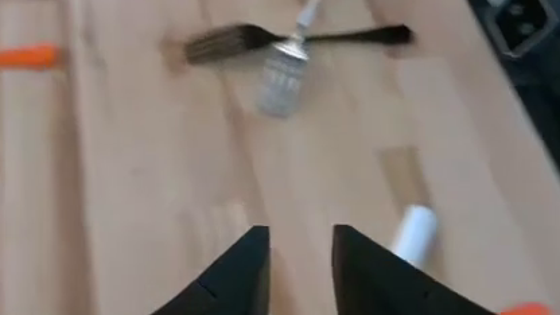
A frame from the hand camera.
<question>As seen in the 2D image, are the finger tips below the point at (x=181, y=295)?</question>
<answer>no</answer>
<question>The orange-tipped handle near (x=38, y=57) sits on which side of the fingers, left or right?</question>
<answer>left</answer>
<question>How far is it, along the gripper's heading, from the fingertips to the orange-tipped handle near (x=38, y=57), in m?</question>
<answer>0.185 m</answer>
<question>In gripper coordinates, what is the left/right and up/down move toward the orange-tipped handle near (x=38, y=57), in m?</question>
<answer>left by 0.155 m / up by 0.029 m</answer>
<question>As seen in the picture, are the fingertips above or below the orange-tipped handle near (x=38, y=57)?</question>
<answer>below</answer>
